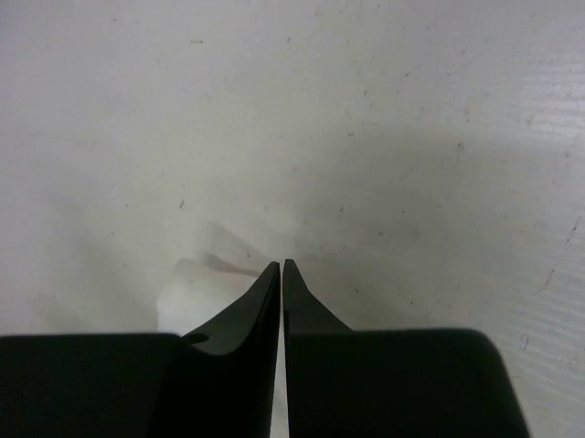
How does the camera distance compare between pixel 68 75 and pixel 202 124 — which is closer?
pixel 202 124

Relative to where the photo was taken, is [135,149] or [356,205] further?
[135,149]

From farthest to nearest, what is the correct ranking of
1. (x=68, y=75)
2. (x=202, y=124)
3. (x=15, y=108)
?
(x=15, y=108) → (x=68, y=75) → (x=202, y=124)

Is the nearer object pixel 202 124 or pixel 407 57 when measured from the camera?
pixel 407 57

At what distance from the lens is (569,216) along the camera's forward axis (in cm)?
10.8

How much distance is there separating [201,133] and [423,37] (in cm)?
11.5

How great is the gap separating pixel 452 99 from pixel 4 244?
1.422 feet

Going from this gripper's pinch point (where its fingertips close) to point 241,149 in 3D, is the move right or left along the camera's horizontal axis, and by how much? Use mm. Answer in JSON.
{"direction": "left", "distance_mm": 20}

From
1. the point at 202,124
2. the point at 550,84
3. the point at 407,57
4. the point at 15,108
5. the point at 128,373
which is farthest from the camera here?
the point at 15,108

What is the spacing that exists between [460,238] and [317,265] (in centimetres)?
6.0

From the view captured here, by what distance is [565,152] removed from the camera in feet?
0.349

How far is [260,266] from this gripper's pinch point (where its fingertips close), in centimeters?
3.2

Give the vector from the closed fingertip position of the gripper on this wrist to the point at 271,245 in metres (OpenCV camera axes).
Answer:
(-0.006, -0.008, 0.023)

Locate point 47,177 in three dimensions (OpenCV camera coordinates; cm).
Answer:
(-20.4, -3.7, 29.3)

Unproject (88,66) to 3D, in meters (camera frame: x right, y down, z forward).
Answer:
(-0.138, -0.105, 0.238)

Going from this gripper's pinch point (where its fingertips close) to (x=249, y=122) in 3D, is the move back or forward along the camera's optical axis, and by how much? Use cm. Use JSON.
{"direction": "forward", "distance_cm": 2.1}

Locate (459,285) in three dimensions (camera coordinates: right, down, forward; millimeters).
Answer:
(59, 23, 128)

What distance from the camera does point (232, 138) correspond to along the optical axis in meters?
0.177

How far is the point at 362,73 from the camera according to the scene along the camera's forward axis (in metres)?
0.137

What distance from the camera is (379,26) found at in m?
0.131

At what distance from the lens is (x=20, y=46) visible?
286 millimetres

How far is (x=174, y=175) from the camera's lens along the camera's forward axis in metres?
0.205

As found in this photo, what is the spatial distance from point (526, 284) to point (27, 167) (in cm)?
37.0

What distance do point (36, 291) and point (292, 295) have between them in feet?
1.111

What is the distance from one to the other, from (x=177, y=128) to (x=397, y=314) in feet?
0.485

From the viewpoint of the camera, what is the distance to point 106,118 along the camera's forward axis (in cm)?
23.4

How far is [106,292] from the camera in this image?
0.869ft
